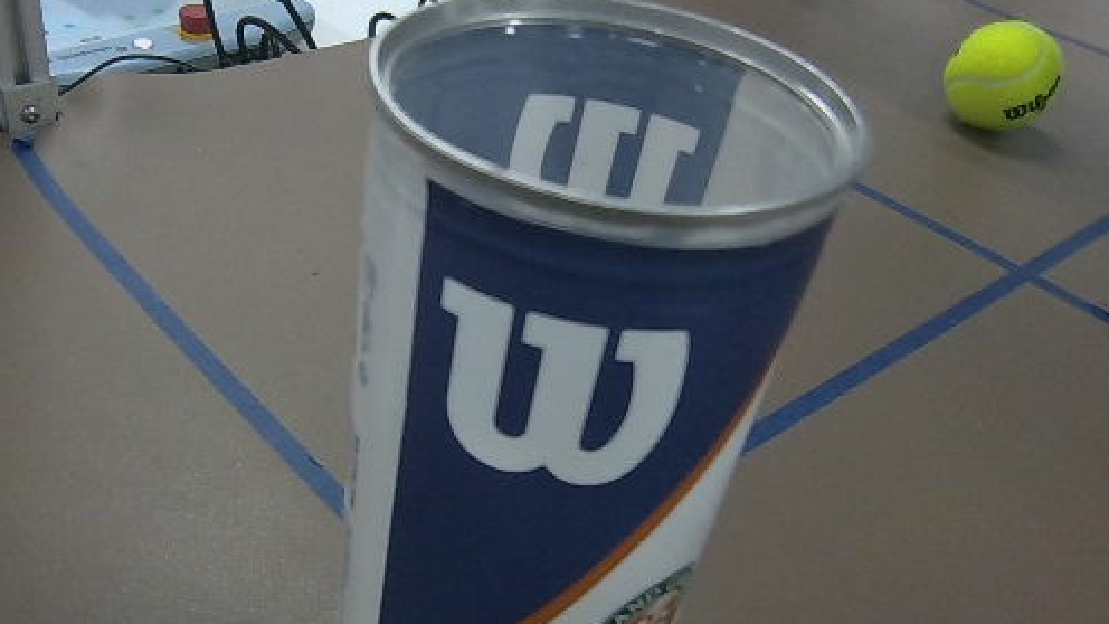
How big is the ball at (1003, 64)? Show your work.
Physical span ≈ 6.8 cm
Edge pixels: (1003, 21), (1003, 128)
Span in the image = 128 - 21 = 107 px
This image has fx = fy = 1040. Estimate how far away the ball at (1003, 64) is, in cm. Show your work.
Depth = focal length * physical span / span in the image = 1040 * 6.8 / 107 = 66.1 cm
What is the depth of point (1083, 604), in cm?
37.0
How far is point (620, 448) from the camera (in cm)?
15.9
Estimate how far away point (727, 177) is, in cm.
18.6
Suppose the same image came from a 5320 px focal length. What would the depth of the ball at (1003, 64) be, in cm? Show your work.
Depth = focal length * physical span / span in the image = 5320 * 6.8 / 107 = 338.1 cm
